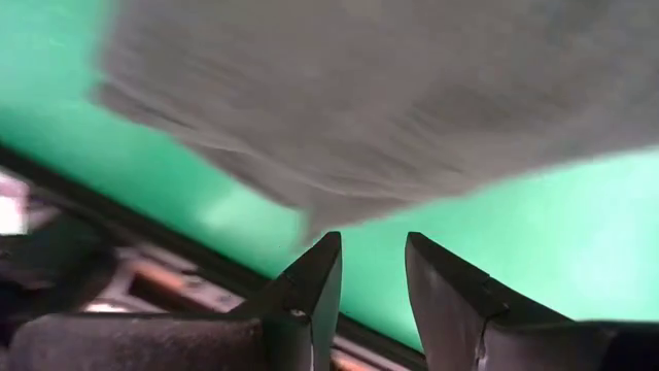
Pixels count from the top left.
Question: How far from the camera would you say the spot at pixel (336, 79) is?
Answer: Roughly 15.9 centimetres from the viewpoint.

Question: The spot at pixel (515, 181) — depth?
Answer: Roughly 17.7 centimetres.

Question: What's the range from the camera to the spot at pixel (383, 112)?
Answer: I'd say 16.5 centimetres.

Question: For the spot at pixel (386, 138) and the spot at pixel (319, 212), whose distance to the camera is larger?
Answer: The spot at pixel (319, 212) is more distant.

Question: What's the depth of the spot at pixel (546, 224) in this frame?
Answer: The depth is 18.8 centimetres.

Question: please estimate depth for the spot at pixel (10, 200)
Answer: The camera is 18.4 centimetres from the spot at pixel (10, 200).

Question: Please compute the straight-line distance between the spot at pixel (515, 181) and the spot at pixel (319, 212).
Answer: Roughly 10.9 centimetres in a straight line.

